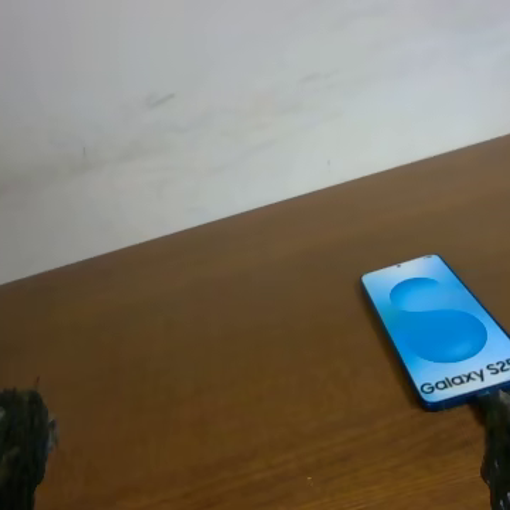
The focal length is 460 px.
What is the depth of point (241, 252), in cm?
53.6
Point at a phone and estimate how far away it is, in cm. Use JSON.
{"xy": [465, 360], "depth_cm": 30.5}
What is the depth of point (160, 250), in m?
0.597
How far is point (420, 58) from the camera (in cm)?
57.1
